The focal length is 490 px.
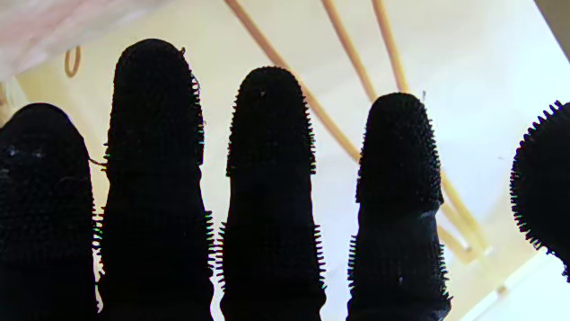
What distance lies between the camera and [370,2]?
1.792ft

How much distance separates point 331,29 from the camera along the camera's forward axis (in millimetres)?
538

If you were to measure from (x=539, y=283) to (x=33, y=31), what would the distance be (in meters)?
0.542

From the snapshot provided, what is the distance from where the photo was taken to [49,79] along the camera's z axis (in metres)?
0.474

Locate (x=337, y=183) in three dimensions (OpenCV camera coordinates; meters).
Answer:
(0.057, 0.025, 0.537)

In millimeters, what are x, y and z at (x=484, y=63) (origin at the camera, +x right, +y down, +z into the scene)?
(235, -115, 583)

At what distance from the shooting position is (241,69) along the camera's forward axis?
1.700 feet

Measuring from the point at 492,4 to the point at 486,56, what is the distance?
0.062m

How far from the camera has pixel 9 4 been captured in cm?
29.3

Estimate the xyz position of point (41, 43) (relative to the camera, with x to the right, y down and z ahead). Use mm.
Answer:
(-191, -92, 379)

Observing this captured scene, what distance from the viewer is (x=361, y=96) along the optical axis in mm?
550

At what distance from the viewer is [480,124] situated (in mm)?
583

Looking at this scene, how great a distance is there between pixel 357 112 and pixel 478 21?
18.7 cm

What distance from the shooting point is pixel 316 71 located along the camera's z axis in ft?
1.762

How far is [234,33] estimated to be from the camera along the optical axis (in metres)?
0.513
